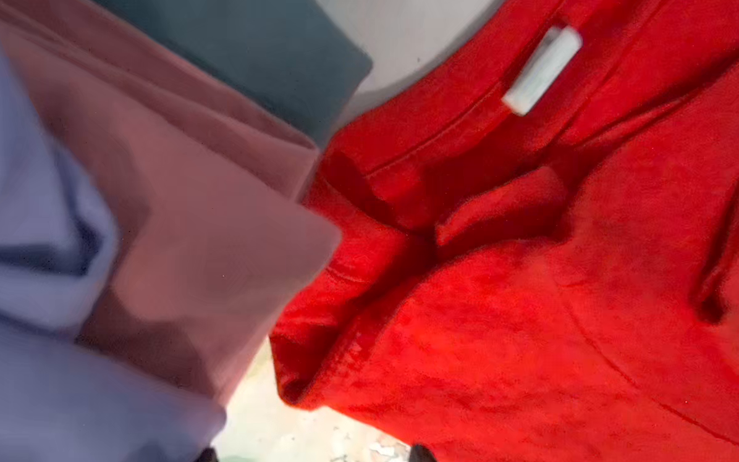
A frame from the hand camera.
<question>Which is closer to where the photo was taken from, the point at (519, 214) or the point at (374, 88)? Answer in a sentence.</question>
<answer>The point at (374, 88) is closer.</answer>
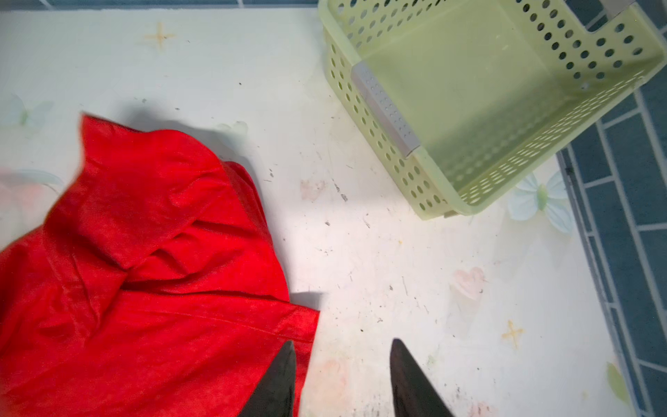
<question>Which is closer to where the photo was taken from, the point at (122, 382) or the point at (609, 278)? Answer in a sentence.</question>
<answer>The point at (122, 382) is closer.</answer>
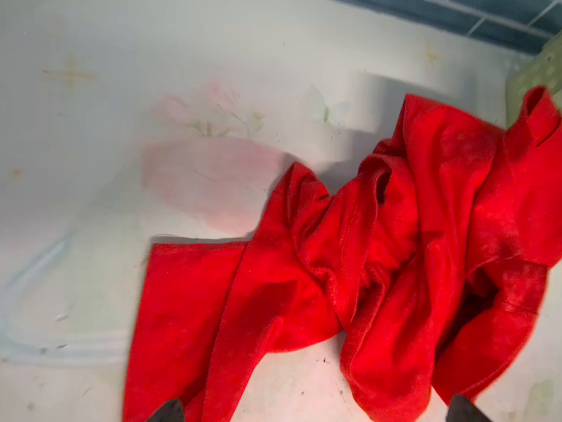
<question>Which is closer to where the photo was taken from, the point at (340, 123) or the point at (76, 322)? Answer in a sentence.</question>
<answer>The point at (76, 322) is closer.</answer>
